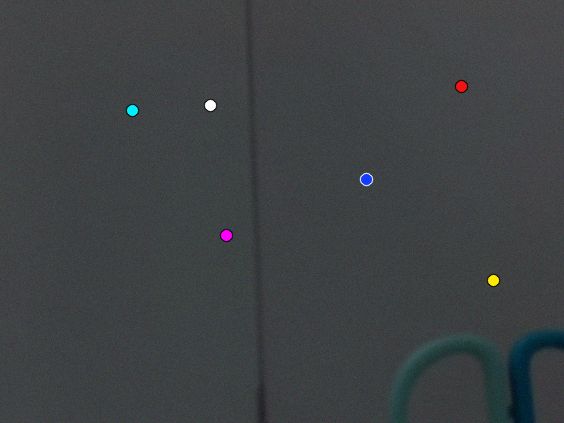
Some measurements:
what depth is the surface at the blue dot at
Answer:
42.4 cm.
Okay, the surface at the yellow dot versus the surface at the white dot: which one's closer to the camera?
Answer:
The surface at the yellow dot.
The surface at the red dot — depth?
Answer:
39.0 cm.
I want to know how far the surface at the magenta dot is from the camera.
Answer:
49.9 cm.
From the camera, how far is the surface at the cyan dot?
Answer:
56.3 cm.
